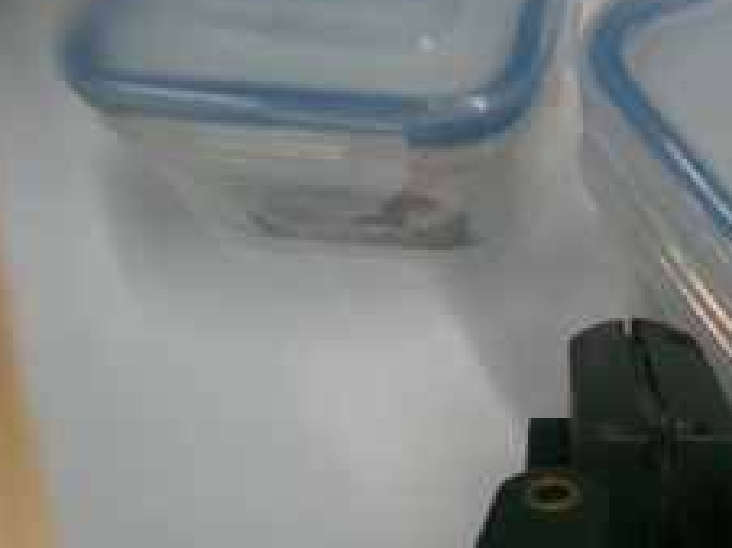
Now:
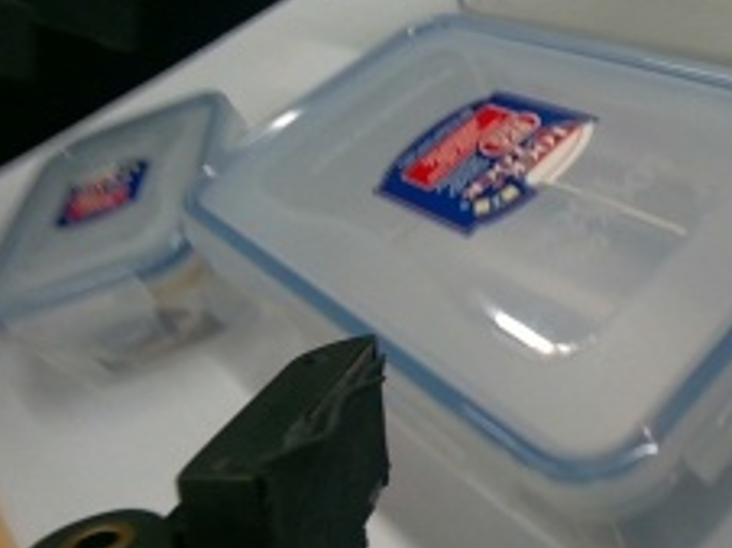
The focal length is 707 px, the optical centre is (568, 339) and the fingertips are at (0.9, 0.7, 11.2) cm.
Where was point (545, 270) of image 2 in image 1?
out of view
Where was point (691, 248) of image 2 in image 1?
out of view
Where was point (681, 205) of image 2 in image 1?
out of view
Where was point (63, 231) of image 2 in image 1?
out of view
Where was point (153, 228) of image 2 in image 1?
[447, 44]
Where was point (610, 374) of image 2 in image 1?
out of view
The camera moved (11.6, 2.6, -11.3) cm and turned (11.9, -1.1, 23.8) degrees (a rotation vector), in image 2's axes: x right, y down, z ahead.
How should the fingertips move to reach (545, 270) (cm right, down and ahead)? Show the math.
Match in image 1: out of view, so can't triangulate
Depth by eye ≈ 15.6 cm
Right of the camera = (x − centre x) × depth / focal length = (545 − 568) × 15.6 / 707 = -0.5 cm
Down from the camera = (y − centre y) × depth / focal length = (270 − 339) × 15.6 / 707 = -1.5 cm
From the fingertips = (right, down, depth) − fingertips = (-0.5, -1.5, 15.6) − (0.9, 0.7, 11.2) = (-1.4, -2.2, 4.4) cm
Would the fingertips close on that exact spot? no
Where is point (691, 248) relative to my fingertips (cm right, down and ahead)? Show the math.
Match in image 1: out of view, so can't triangulate
Depth by eye ≈ 15.0 cm
Right of the camera = (x − centre x) × depth / focal length = (691 − 568) × 15.0 / 707 = 2.6 cm
Down from the camera = (y − centre y) × depth / focal length = (248 − 339) × 15.0 / 707 = -1.9 cm
From the fingertips = (right, down, depth) − fingertips = (2.6, -1.9, 15.0) − (0.9, 0.7, 11.2) = (1.7, -2.6, 3.8) cm
Would the fingertips close on that exact spot? no
